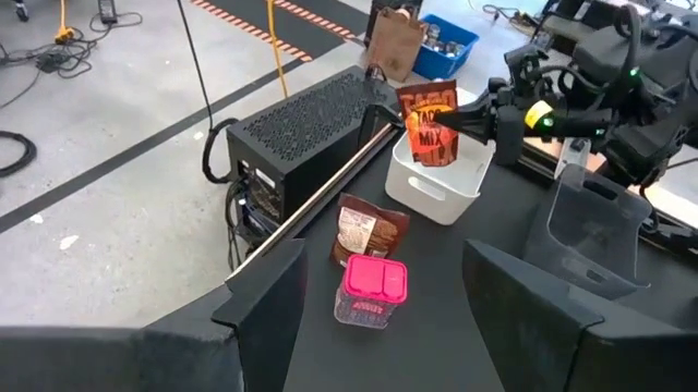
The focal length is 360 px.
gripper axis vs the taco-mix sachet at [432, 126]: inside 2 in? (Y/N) N
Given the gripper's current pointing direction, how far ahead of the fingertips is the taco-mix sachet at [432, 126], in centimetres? I'd say 39.8 cm.
